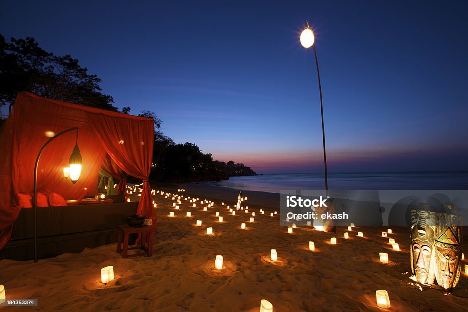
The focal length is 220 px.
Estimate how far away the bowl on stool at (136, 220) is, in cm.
393.9
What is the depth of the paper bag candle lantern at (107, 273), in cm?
297.5
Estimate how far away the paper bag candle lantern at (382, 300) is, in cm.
252.0
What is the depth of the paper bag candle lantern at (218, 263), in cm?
349.8
